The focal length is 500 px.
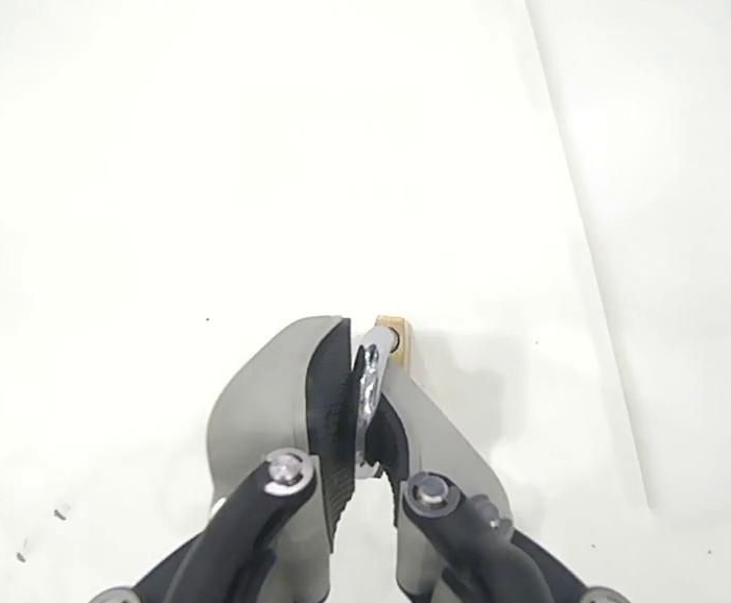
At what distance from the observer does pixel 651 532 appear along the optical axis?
0.153m

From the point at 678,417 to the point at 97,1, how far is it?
24.4 centimetres

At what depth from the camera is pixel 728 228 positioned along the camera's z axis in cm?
15.8

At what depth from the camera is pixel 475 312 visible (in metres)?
0.163

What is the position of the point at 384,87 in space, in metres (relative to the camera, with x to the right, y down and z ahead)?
(0.006, -0.070, 0.172)

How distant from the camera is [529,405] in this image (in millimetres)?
159

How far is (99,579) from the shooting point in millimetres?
167

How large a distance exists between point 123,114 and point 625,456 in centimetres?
20.5

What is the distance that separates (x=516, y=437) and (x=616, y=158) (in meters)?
0.095

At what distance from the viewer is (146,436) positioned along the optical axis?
0.555 ft

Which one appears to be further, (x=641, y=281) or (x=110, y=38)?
(x=110, y=38)

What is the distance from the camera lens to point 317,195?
0.562 ft

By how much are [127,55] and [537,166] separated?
14.5cm

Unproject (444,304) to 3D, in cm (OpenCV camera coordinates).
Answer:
(2.6, 0.1, 16.5)

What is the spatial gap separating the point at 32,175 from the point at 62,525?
0.126m

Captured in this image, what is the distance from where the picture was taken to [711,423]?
15.4 centimetres

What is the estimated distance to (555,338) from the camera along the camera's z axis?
16.0 cm

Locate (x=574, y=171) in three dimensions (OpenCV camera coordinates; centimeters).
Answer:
(6.7, -4.1, 16.4)

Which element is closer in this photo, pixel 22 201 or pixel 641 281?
pixel 641 281

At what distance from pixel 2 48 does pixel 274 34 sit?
0.101 m
